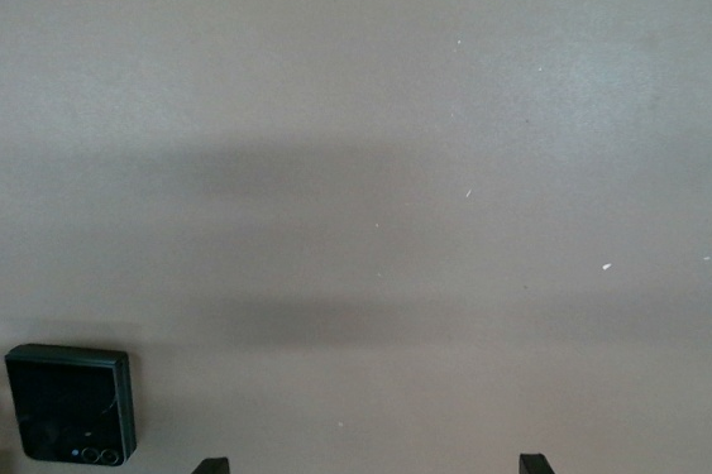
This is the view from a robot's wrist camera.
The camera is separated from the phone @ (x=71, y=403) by 32.5 cm.
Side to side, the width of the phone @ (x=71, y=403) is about 7.5 cm.
